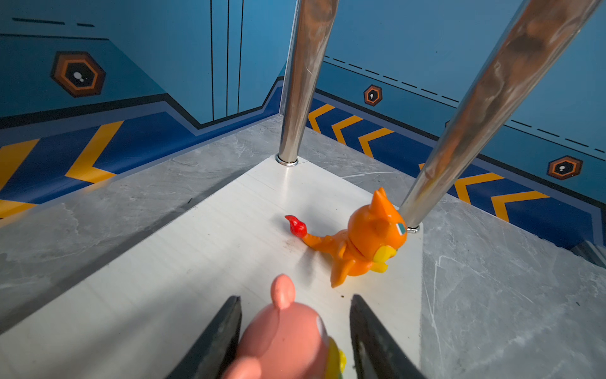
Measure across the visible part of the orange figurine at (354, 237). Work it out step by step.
Actual span ~ 7.2 cm
Edges: (315, 250), (404, 222)
Span in pixels = sqrt((404 - 315)**2 + (250 - 222)**2) = 93 px
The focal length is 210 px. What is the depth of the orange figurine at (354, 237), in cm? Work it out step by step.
Distance = focal length * actual span / span in pixels = 210 * 7.2 / 93 = 16.3 cm
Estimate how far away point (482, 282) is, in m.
0.289
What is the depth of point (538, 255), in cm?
36.4
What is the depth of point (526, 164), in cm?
44.1
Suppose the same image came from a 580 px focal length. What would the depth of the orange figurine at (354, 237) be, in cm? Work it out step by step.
Distance = focal length * actual span / span in pixels = 580 * 7.2 / 93 = 44.9 cm
